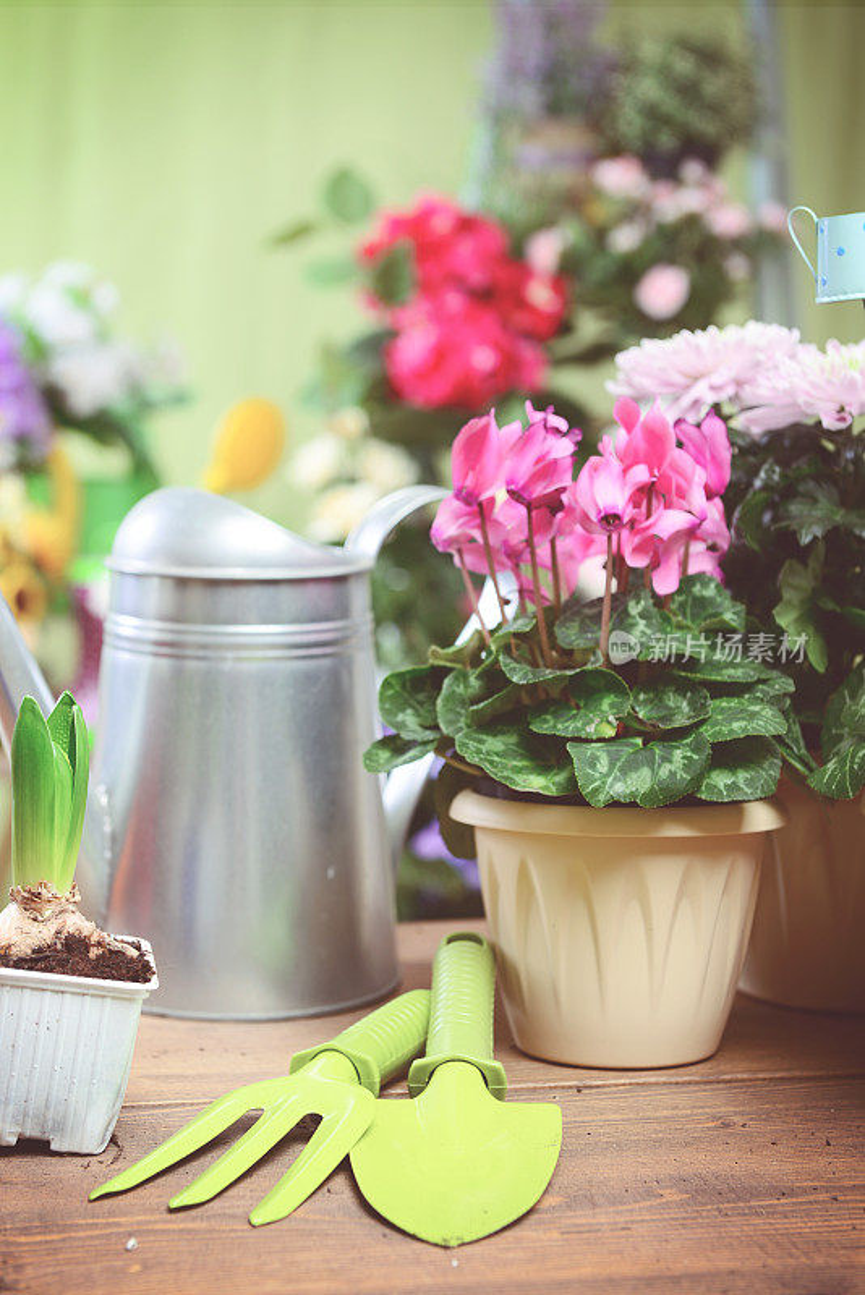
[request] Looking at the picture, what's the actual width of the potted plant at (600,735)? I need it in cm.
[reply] 18.0
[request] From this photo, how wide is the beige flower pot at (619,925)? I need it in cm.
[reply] 11.6
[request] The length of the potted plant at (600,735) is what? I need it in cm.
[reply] 28.3
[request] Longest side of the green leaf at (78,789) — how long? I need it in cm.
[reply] 8.0
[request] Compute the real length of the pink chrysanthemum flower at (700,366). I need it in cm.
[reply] 8.9
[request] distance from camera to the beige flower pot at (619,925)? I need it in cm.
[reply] 86.0
